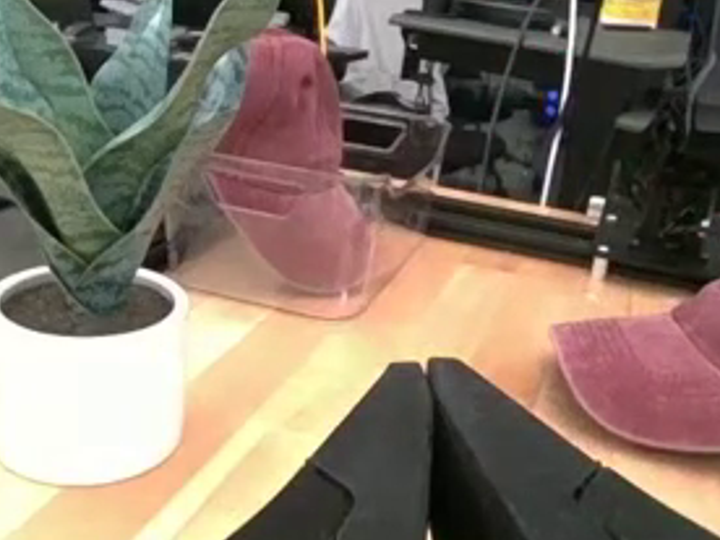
Between the surface at (358, 50) and the surface at (669, 16), what's the distance (cm)? Digits only.
109.5
Does the surface at (358, 50) lie farther from the camera than the surface at (439, 476)? Yes or no?
Yes.
what's the real distance the surface at (439, 476) to the surface at (69, 212)
Report lengths in cm. Digits only.
29.6
What's the distance to the surface at (669, 16) from the camera position (cm)? Digits only.
119.8
Which has the larger distance to the camera, the surface at (609, 11) or the surface at (69, 212)?
surface at (609, 11)
What's the depth to the surface at (327, 423) (cm)? Digits only.
46.3
